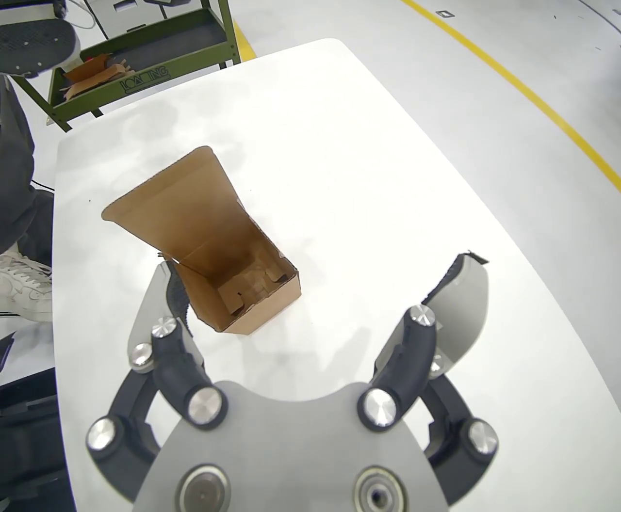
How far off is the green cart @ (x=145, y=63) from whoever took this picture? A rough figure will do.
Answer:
About 73 centimetres
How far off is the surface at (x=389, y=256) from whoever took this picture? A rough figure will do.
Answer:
About 29 centimetres
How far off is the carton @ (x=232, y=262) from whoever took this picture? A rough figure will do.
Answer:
About 27 centimetres
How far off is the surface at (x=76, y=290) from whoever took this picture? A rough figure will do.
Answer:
About 30 centimetres
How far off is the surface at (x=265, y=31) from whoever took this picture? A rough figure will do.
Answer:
About 149 centimetres
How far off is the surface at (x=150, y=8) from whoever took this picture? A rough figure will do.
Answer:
About 110 centimetres
